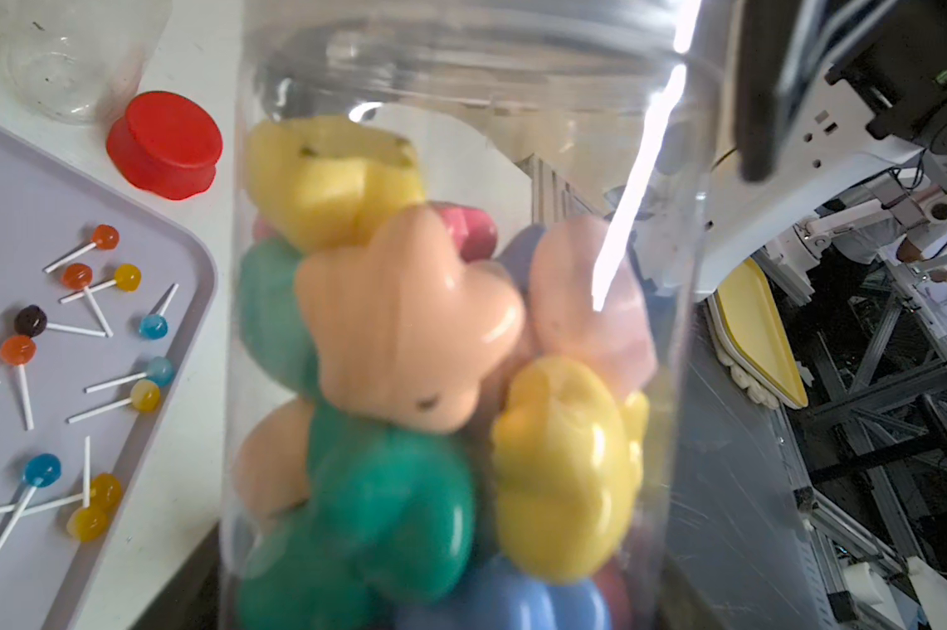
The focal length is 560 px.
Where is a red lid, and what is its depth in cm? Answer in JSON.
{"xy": [163, 143], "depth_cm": 37.3}
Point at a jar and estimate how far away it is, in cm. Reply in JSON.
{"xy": [91, 16], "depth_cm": 31.7}
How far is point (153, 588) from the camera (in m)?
0.27
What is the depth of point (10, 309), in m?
0.29
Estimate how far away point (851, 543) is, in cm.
78.3
